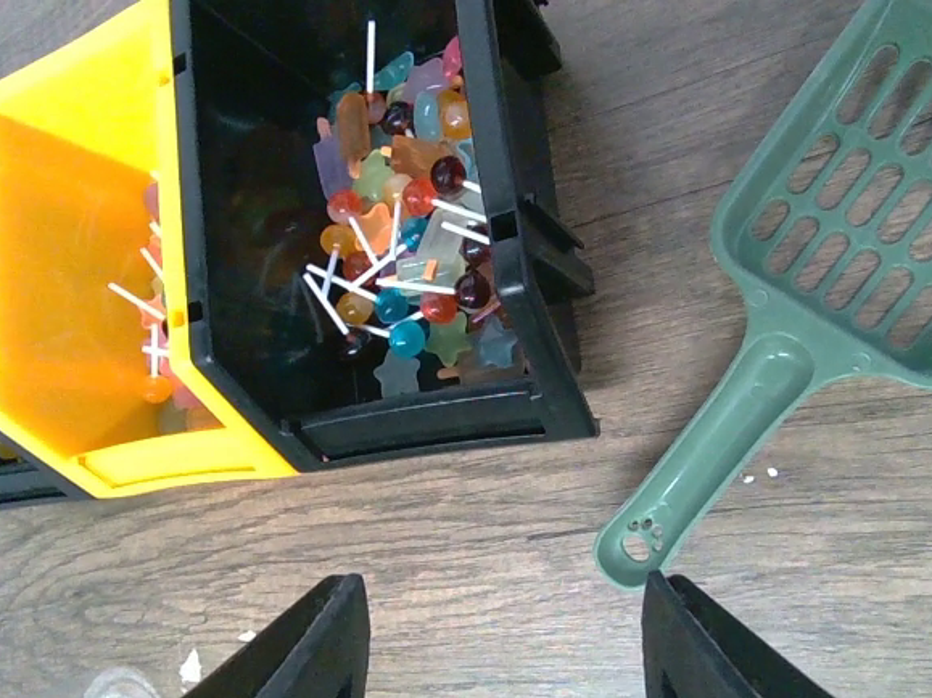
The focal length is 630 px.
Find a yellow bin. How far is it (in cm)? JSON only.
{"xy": [81, 124], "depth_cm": 28.0}
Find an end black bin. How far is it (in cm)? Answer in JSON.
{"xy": [259, 63], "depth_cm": 24.4}
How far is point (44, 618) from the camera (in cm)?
35.5
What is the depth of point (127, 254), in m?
0.315
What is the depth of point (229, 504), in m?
0.302
